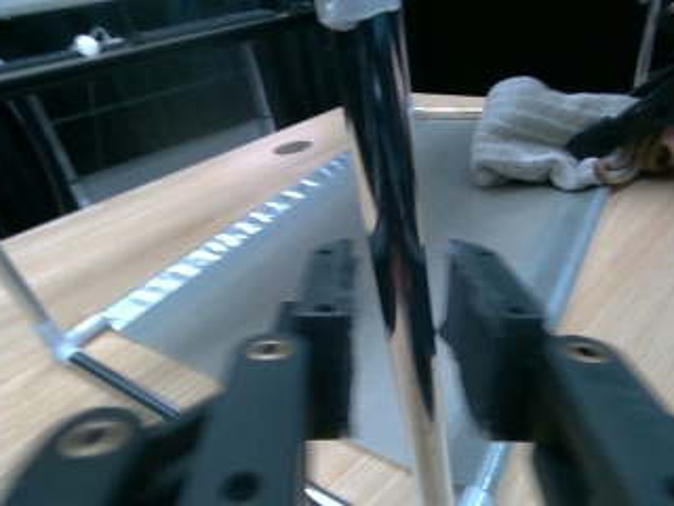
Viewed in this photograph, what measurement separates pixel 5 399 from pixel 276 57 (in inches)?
83.26

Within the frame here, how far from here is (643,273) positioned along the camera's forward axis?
0.26 m

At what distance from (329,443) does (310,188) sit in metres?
0.30

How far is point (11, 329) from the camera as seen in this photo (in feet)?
1.08

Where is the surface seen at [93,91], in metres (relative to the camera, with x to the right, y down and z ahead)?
(-0.845, -0.562, 1.622)

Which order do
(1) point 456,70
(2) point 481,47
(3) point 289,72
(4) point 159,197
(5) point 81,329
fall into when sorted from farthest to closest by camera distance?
(3) point 289,72 > (1) point 456,70 > (2) point 481,47 > (4) point 159,197 > (5) point 81,329

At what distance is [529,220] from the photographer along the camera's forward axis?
0.34m

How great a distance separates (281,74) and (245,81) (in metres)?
0.38

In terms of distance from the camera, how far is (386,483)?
0.591 ft

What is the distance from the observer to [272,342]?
7.3 centimetres

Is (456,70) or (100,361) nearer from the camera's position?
(100,361)

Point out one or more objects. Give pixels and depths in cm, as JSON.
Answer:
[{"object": "towel", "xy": [529, 127], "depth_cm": 37.4}]

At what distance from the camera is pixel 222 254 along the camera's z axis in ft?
1.22

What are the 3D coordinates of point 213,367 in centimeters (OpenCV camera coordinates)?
(-6.8, 6.4, 25.7)

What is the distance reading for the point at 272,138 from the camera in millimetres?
649

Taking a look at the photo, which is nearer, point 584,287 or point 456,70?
point 584,287

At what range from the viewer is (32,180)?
5.192 feet

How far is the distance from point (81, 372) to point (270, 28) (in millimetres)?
1266
